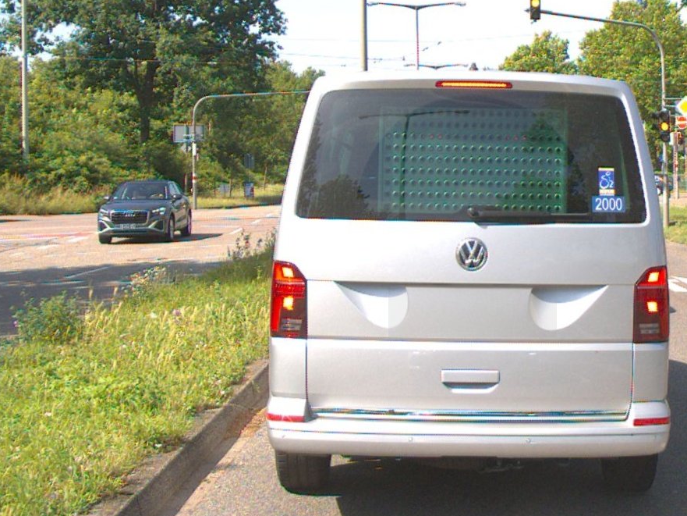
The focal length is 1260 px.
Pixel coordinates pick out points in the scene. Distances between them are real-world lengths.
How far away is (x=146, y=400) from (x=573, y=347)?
108 inches

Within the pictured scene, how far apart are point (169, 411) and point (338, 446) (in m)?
2.02

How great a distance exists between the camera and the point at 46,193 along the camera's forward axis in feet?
185

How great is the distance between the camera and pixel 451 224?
17.7ft

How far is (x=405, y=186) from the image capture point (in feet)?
18.1

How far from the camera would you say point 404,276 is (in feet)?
17.7

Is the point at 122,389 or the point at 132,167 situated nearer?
the point at 122,389

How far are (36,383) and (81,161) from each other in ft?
172

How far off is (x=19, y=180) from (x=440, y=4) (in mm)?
24277

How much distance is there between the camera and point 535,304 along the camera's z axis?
17.7 feet

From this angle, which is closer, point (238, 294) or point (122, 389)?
point (122, 389)

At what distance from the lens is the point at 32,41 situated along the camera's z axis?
64.6 metres

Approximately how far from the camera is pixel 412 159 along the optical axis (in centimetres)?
542

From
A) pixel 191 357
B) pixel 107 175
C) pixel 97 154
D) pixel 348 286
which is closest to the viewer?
pixel 348 286

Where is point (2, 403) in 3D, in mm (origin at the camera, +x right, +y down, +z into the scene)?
(-1937, 783, 7580)

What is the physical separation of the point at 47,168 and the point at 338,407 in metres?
54.1

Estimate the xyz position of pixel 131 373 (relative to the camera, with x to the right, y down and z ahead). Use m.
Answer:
(-1.24, 0.64, 7.72)

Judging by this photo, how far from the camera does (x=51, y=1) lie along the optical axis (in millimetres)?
75459

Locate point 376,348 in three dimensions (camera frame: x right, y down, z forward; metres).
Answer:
(0.14, 0.37, 5.40)

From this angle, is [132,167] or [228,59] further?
[228,59]

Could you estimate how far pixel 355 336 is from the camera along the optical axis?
5.45m

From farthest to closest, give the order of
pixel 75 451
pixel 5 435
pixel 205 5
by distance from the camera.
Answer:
pixel 205 5, pixel 5 435, pixel 75 451

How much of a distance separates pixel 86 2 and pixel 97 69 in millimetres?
4481
